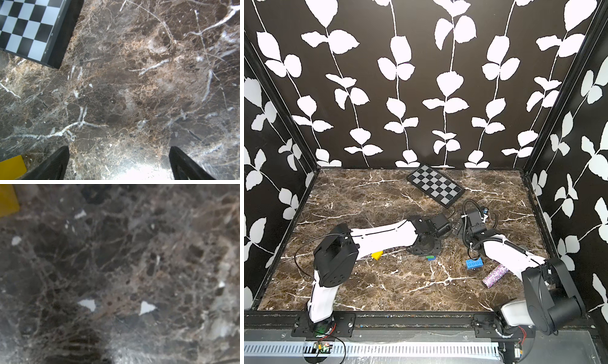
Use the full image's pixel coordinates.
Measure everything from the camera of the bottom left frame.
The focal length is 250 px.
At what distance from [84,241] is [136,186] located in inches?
1.23

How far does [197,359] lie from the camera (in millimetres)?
130

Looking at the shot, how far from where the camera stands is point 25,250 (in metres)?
0.105

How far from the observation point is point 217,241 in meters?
0.125

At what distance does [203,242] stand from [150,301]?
0.035m

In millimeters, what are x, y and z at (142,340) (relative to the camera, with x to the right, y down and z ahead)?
(11, 32, 122)

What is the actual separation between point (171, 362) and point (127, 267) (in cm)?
5.2

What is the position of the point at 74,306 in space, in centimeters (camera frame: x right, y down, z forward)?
(-2.2, 1.4, 11.2)

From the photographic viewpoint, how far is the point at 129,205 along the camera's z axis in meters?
0.113

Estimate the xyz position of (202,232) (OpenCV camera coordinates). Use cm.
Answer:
(3.7, -1.7, 12.2)

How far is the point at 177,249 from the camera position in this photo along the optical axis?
4.75 inches

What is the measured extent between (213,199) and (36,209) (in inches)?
3.10

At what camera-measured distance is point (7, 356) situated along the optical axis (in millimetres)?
107

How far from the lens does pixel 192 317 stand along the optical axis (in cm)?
12.6

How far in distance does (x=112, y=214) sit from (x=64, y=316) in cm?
4.8

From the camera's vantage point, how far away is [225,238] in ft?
0.411

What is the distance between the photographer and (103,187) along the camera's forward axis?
0.110 m
